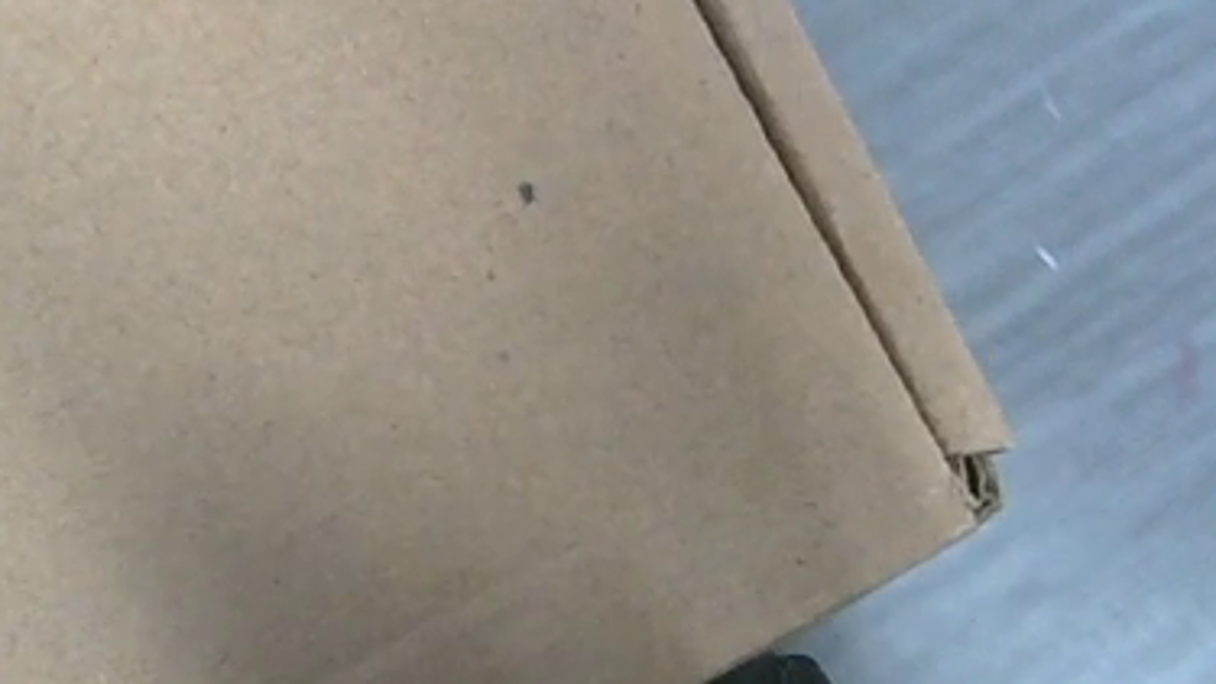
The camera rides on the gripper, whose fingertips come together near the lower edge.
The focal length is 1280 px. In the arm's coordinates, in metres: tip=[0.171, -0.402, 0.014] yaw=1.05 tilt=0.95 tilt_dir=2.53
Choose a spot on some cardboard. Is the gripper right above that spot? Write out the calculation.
Cardboard: pixel (322, 319)
Spot straight below the gripper: (711, 666)
Gap right in the image ~ -0.037 m
Gap up in the image ~ 0.031 m
Image right, in the arm's axes = (cos(yaw), sin(yaw)) = (cos(1.05), sin(1.05)) = (0.498, 0.867)
Image up, in the arm's axes = (-sin(yaw), cos(yaw)) = (-0.867, 0.498)
Move = gap right * image right + gap up * image up = -0.037 * (0.498, 0.867) + 0.031 * (-0.867, 0.498) = (-0.045, -0.017) m
Goal = tip + move = (0.171, -0.402) + (-0.045, -0.017) = (0.126, -0.419) m
Length of the move = sqrt((-0.045)**2 + (-0.017)**2) = 0.048 m
Lined up (within 0.02 m)? 0.048 >= 0.02, so no
